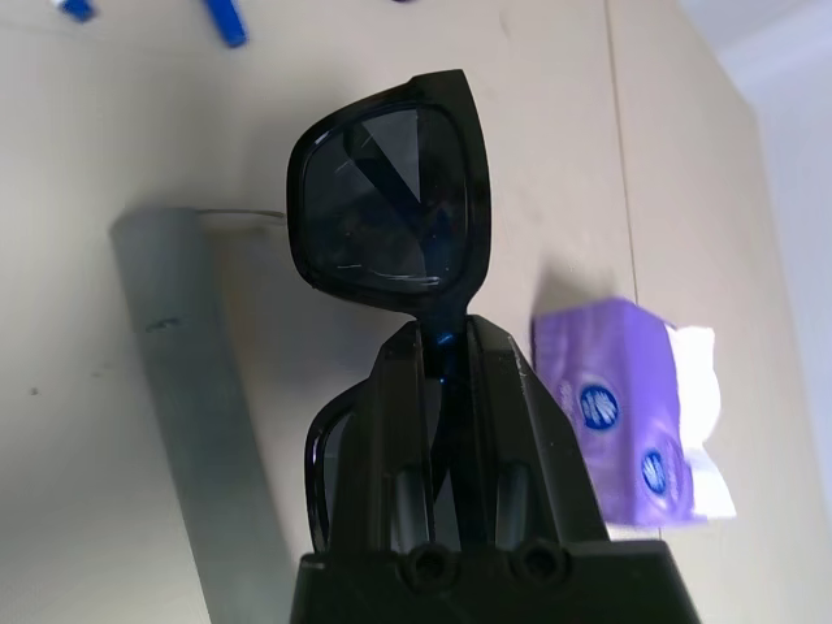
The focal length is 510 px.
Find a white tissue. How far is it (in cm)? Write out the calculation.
Location: (692, 343)
Opposite edges: (690, 328), (713, 517)
Span in the image = √((713 - 690)² + (517 - 328)²) = 190 px
Physical span ≈ 10.9 cm
Distance from the camera = focal length · physical span / span in the image = 510 · 10.9 / 190 = 29.3 cm
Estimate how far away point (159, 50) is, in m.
0.188
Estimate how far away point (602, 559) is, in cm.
6.2
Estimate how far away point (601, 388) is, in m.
0.272
